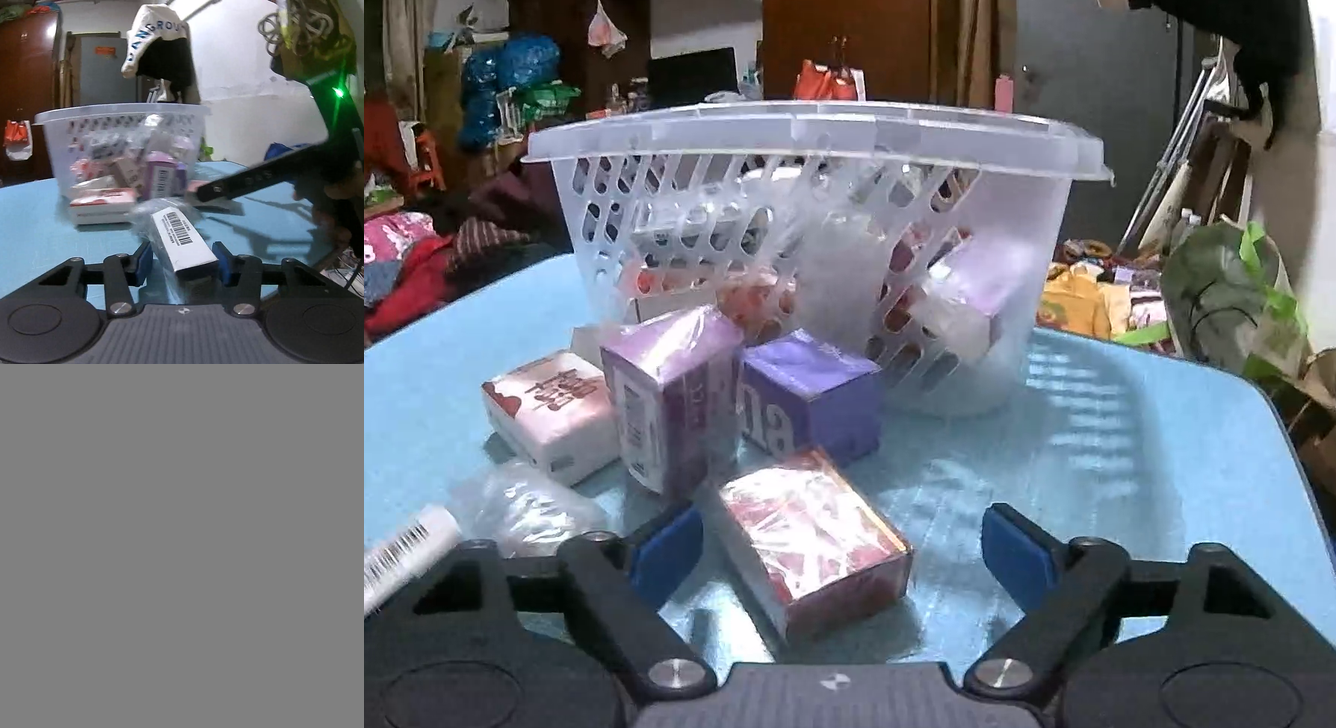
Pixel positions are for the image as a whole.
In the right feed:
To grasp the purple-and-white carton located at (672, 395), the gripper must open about 44 mm.
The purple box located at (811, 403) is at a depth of 191 mm.
